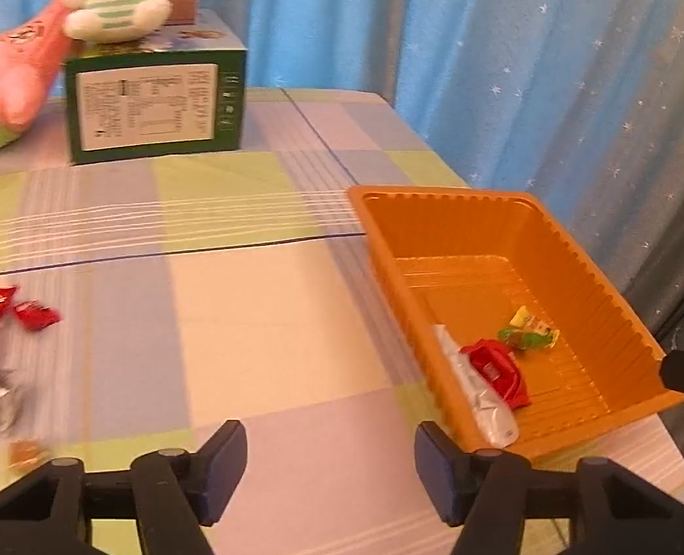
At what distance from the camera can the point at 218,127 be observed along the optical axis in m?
0.546

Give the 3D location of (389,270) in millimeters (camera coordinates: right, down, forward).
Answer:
(34, -5, 357)

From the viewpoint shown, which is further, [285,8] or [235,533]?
[285,8]

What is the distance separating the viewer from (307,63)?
0.866 metres

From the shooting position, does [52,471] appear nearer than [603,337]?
Yes

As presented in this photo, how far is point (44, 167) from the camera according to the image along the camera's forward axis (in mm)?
486

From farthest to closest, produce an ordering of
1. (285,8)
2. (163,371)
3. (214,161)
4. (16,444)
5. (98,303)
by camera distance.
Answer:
(285,8) > (214,161) > (98,303) > (163,371) > (16,444)

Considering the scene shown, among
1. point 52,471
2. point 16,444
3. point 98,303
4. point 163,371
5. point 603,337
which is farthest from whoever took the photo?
point 603,337

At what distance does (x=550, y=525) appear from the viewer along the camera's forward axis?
0.936 ft

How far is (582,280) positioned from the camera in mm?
422

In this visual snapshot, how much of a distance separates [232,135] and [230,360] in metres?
0.317

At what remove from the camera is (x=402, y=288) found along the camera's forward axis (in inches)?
13.55

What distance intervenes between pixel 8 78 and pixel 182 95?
0.739 ft

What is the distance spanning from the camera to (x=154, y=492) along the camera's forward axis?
78 mm

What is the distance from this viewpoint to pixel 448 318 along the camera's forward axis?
0.425 meters

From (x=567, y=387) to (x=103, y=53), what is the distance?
564 mm

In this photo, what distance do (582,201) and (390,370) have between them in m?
0.947

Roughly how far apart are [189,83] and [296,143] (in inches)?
6.66

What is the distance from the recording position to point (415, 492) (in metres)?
0.295

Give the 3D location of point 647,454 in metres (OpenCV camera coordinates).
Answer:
(0.268, 0.149, 0.344)

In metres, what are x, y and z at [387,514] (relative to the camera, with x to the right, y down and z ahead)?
(0.029, 0.147, 0.279)

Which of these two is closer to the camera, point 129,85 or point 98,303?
point 98,303

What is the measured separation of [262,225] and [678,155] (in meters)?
0.977
